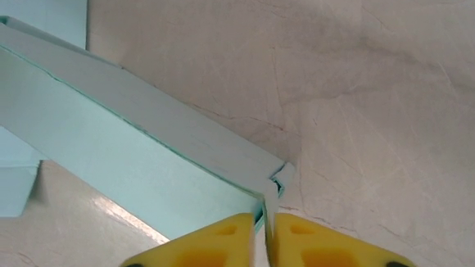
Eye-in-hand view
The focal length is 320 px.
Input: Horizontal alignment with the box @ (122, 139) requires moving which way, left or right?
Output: Left.
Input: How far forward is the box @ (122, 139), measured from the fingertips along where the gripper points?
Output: 3.1 centimetres.
